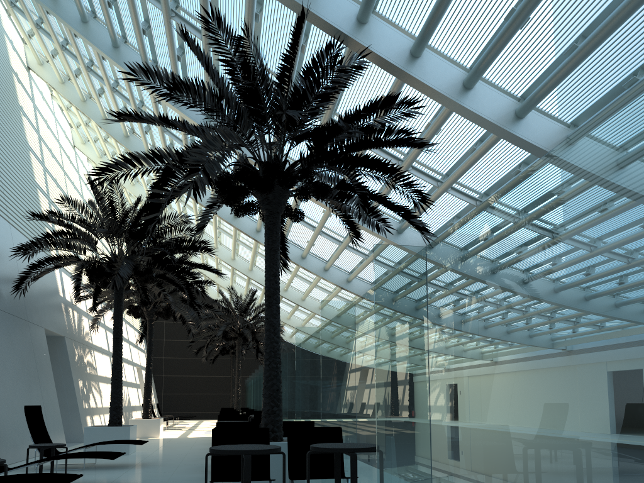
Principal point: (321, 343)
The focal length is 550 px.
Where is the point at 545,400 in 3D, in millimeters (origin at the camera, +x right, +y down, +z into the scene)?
(1304, 335, 3199)

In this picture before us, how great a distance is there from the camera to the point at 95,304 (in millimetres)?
14846

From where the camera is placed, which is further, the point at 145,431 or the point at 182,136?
the point at 145,431

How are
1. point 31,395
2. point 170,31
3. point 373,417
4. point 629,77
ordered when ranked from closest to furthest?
point 373,417 < point 629,77 < point 170,31 < point 31,395

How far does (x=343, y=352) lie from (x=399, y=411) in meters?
2.95

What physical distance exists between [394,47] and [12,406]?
32.9 feet

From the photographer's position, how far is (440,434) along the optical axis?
474 centimetres

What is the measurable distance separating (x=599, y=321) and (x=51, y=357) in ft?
55.3

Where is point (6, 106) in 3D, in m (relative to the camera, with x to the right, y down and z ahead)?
(-9.01, -6.77, 15.66)

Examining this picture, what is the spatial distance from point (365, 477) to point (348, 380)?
1.37 m

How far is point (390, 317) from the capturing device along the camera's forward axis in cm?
501

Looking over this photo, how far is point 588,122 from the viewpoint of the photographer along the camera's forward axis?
9.35 feet

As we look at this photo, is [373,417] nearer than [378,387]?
No

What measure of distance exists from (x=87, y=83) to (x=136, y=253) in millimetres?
8061

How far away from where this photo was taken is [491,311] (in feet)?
12.7

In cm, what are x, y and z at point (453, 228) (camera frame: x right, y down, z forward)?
(109, -95, 454)

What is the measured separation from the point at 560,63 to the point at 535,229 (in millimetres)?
6058

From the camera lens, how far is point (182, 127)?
26.5 feet

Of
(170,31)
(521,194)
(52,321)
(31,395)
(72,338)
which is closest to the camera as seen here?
(521,194)

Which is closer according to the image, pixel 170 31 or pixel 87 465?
pixel 87 465

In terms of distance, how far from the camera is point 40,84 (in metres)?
20.9

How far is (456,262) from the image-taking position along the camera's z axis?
4453mm

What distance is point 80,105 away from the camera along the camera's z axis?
1956 centimetres
